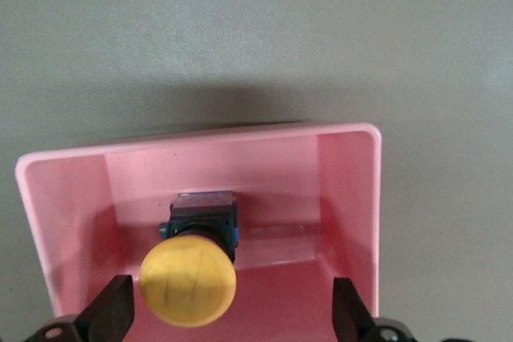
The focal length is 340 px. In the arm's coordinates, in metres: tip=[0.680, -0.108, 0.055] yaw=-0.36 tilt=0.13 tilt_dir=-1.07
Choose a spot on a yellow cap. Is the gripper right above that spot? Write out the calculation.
Yellow cap: pixel (187, 274)
Going straight down, the gripper lands at: (232, 237)
Error right in the image ≈ -0.020 m
Error up in the image ≈ 0.021 m (as if seen from straight overhead; perspective puts the point's pixel below the landing spot)
Image right, in the arm's axes = (cos(yaw), sin(yaw)) = (cos(-0.36), sin(-0.36)) = (0.936, -0.352)
Image up, in the arm's axes = (-sin(yaw), cos(yaw)) = (0.352, 0.936)
Move = error right · image right + error up · image up = -0.020 · (0.936, -0.352) + 0.021 · (0.352, 0.936) = (-0.011, 0.027) m
New position = tip + move = (0.680, -0.108) + (-0.011, 0.027) = (0.669, -0.081) m
Distance to move = √((-0.011)² + 0.027²) = 0.029 m
Lined up (within 0.02 m)? 0.029 ≥ 0.02, so no
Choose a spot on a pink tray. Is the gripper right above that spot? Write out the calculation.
Pink tray: pixel (304, 180)
Going straight down, the gripper lands at: (232, 237)
Error right in the image ≈ 0.046 m
Error up in the image ≈ 0.036 m
Image right, in the arm's axes = (cos(yaw), sin(yaw)) = (cos(-0.36), sin(-0.36)) = (0.936, -0.352)
Image up, in the arm's axes = (-sin(yaw), cos(yaw)) = (0.352, 0.936)
Move = error right · image right + error up · image up = 0.046 · (0.936, -0.352) + 0.036 · (0.352, 0.936) = (0.056, 0.018) m
New position = tip + move = (0.680, -0.108) + (0.056, 0.018) = (0.736, -0.090) m
Distance to move = √(0.056² + 0.018²) = 0.059 m
Lined up (within 0.02 m)? 0.059 ≥ 0.02, so no
